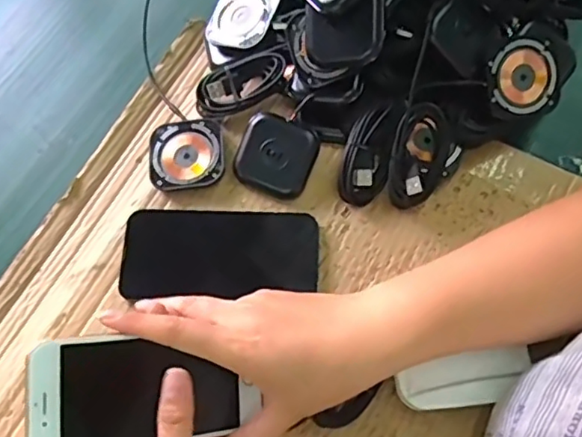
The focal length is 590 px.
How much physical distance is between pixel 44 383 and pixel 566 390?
0.900ft

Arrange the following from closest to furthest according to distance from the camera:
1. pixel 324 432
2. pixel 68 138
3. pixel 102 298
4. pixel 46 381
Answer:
1. pixel 46 381
2. pixel 324 432
3. pixel 102 298
4. pixel 68 138

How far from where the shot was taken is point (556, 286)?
14.07 inches

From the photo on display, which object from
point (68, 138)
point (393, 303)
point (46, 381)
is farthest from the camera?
point (68, 138)

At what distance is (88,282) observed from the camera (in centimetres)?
44.2

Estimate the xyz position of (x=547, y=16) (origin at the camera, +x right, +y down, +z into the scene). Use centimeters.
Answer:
(20.4, -16.1, 46.6)

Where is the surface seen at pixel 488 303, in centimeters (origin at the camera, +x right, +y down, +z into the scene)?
(11.7, 5.0, 34.7)

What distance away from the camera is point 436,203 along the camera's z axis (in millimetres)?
456

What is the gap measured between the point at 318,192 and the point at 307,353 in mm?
157

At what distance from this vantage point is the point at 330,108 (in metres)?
0.470

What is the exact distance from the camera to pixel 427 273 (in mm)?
364

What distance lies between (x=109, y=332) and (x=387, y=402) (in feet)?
0.635

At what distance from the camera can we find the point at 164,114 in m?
0.497

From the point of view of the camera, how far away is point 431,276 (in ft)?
1.184

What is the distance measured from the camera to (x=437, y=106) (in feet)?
1.448

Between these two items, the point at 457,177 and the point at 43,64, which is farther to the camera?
the point at 43,64

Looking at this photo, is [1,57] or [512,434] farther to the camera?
[1,57]

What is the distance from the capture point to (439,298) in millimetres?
347

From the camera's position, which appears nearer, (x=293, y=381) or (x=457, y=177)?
(x=293, y=381)

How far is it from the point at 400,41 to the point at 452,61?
0.137ft

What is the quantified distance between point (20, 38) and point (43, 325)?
27.9cm

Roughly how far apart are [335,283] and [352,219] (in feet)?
0.173

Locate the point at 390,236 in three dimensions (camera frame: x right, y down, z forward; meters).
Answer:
(0.076, 0.014, 0.447)
